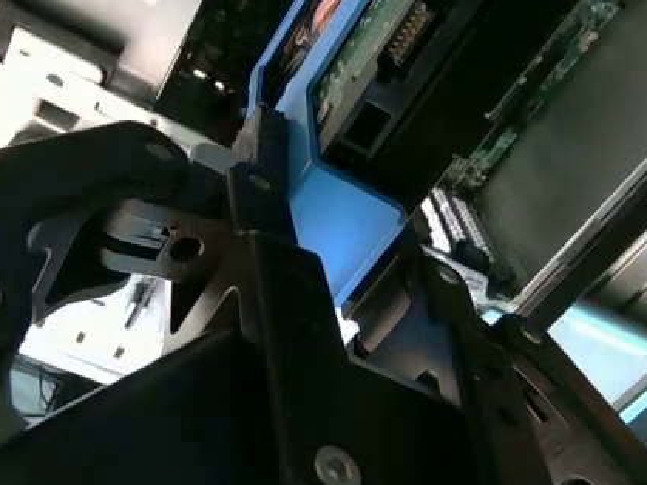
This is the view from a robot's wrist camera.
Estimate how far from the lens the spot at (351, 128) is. Around 12.5cm
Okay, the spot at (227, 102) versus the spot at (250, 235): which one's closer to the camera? The spot at (250, 235)
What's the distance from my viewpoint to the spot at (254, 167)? Around 12.1cm
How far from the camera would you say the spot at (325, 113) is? Around 13.9cm
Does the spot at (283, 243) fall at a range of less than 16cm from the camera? Yes
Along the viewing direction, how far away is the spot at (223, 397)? Around 7.4cm
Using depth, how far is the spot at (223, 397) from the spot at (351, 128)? Around 6.8cm
